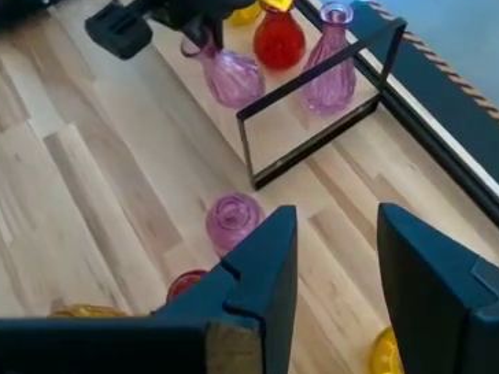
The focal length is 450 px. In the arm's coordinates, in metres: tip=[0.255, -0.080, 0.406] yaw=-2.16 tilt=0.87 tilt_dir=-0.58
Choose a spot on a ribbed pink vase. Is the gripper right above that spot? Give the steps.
Ribbed pink vase: pixel (235, 217)
Spot straight below the gripper: (314, 354)
Error right in the picture ~ -0.076 m
Error up in the picture ~ 0.112 m
Picture right, in the arm's axes = (cos(yaw), sin(yaw)) = (cos(-2.16), sin(-2.16)) = (-0.556, -0.831)
Picture up, in the arm's axes = (-sin(yaw), cos(yaw)) = (0.831, -0.556)
Move = error right * picture right + error up * picture up = -0.076 * (-0.556, -0.831) + 0.112 * (0.831, -0.556) = (0.135, 0.001) m
New position = tip + move = (0.255, -0.080) + (0.135, 0.001) = (0.390, -0.079) m
Length of the move = sqrt(0.135**2 + 0.001**2) = 0.135 m
Lined up (within 0.02 m)? 0.135 >= 0.02, so no
